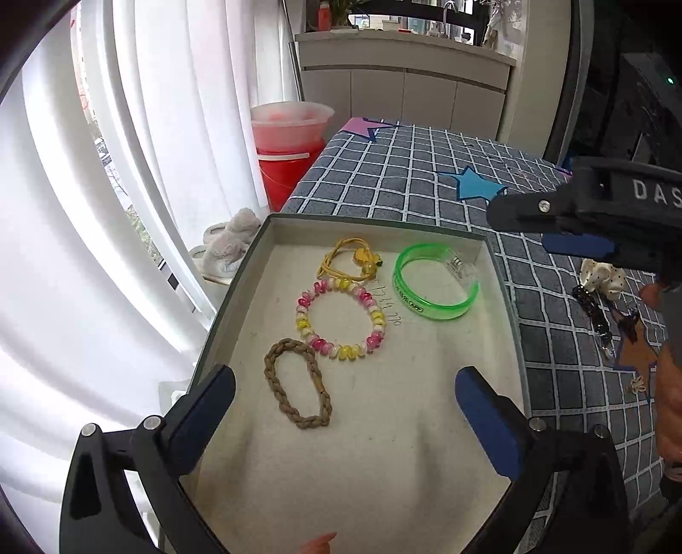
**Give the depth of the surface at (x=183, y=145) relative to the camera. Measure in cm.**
54.2 cm

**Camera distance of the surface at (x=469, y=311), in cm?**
20.8 cm

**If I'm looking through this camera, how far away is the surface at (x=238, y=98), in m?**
0.635 m

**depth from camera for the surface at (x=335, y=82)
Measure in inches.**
44.2 in

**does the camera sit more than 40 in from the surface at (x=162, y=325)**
No

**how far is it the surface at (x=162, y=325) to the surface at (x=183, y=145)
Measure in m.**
0.489 m

